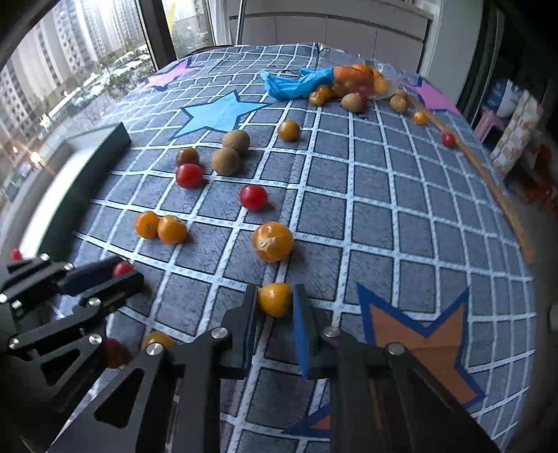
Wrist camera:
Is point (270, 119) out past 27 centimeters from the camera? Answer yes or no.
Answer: No
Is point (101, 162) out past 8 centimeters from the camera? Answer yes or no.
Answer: Yes
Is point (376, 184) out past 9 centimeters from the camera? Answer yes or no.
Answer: Yes
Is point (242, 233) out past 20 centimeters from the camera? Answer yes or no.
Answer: No
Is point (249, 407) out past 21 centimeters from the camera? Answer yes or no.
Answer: No
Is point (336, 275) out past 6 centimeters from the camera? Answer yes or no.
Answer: Yes
